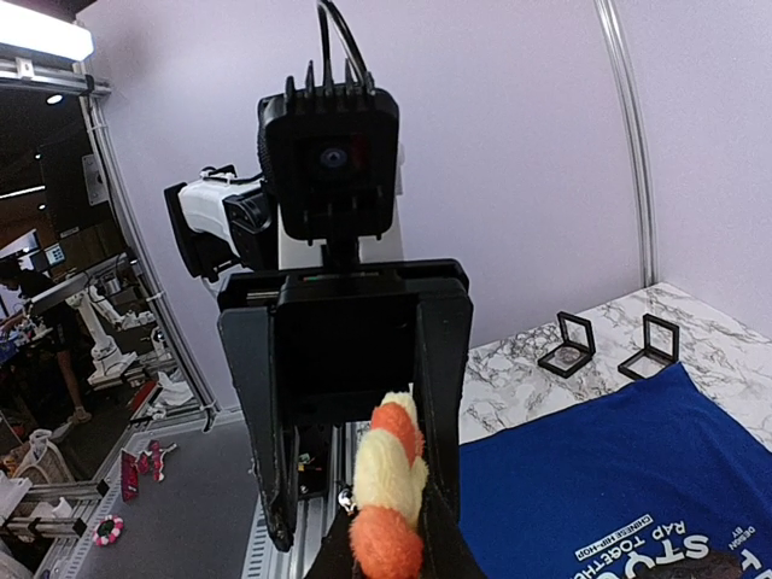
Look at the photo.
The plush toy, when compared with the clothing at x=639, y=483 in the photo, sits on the left.
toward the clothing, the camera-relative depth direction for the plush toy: farther
